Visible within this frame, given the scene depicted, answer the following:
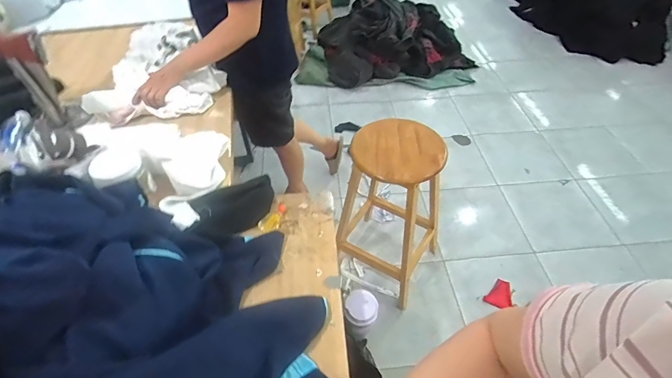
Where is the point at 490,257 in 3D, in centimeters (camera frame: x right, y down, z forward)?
(64.6, 28.5, 150.7)

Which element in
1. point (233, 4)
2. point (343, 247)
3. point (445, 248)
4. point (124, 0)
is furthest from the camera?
point (124, 0)

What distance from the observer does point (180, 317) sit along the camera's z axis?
1.570 feet

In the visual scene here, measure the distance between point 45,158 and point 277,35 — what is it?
63.7cm

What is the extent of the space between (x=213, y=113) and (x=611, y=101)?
231.6 centimetres

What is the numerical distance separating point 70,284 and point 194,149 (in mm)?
501

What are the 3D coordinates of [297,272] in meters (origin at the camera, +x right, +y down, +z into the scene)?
(-0.068, 0.145, 0.626)

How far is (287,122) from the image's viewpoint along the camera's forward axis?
1284 millimetres

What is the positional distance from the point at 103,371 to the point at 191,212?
0.351 m

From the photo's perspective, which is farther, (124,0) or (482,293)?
(124,0)

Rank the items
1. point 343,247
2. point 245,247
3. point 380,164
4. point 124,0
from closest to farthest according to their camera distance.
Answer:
point 245,247 < point 380,164 < point 343,247 < point 124,0

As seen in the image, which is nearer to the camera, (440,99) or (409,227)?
(409,227)

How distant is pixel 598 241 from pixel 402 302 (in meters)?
0.870

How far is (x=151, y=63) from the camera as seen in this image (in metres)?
1.076

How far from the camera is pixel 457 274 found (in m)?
1.451

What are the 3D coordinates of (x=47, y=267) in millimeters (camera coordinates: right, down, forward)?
(-300, 81, 374)

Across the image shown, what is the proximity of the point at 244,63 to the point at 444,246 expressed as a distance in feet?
3.720

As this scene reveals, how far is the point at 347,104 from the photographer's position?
2.308 metres

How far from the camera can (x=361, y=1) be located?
2.339m

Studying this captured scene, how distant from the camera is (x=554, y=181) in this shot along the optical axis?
1724mm

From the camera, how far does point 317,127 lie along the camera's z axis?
80.83 inches

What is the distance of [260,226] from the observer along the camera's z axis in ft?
2.261

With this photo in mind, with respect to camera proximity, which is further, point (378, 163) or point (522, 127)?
point (522, 127)
